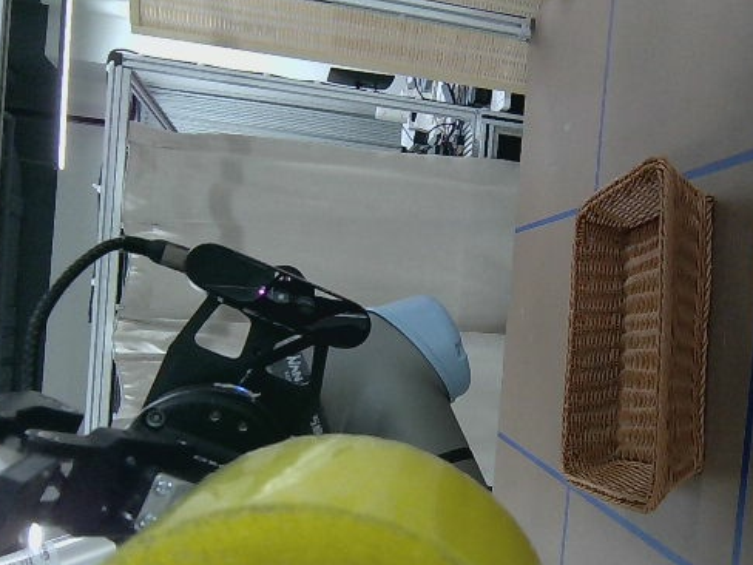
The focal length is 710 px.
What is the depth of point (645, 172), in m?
0.72
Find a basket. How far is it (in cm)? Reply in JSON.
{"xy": [641, 283], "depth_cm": 83.5}
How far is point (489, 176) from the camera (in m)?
2.00
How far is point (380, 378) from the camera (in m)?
0.44
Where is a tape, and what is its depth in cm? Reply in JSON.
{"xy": [366, 521], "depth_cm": 13.4}
